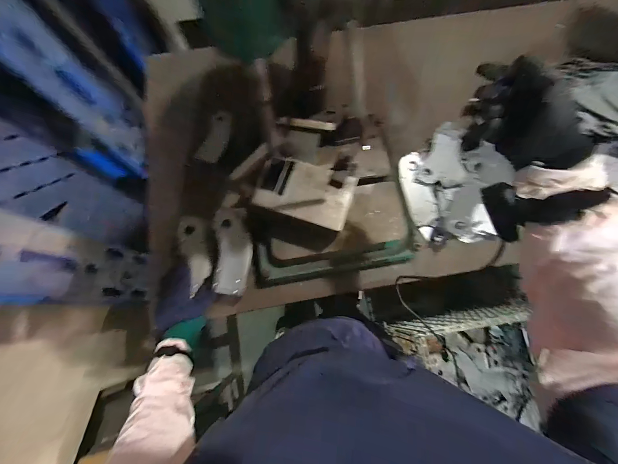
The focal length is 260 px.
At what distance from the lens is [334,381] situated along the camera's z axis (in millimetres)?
257

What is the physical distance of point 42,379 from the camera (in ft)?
2.152

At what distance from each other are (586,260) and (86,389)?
1147 millimetres

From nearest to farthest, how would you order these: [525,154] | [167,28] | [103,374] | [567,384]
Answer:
[567,384], [525,154], [103,374], [167,28]

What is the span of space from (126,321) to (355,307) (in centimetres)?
94.7

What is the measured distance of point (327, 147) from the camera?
615mm

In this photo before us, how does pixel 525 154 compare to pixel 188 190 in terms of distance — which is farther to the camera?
pixel 188 190

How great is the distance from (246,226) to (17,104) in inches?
23.98

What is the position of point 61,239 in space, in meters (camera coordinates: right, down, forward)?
(-0.527, 0.016, 0.556)

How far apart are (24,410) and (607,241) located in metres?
1.074

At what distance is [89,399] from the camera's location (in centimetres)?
77.1

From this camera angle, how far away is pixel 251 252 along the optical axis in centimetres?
58.9

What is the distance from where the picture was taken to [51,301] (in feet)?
2.069

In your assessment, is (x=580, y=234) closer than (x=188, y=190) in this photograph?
Yes

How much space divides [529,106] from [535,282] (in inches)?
7.72

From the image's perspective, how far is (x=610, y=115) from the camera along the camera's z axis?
0.621 m

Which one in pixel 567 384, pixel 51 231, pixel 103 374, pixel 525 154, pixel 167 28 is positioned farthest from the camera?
pixel 167 28

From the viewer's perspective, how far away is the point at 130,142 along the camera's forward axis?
84.1 cm

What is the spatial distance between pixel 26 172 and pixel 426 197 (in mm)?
965

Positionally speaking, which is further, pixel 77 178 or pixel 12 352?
pixel 77 178

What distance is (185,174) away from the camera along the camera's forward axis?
0.660 m

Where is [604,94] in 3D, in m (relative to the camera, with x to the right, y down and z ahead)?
(0.711, -0.330, 0.630)

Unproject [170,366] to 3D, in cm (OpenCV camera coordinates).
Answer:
(-22.2, 21.6, 42.1)
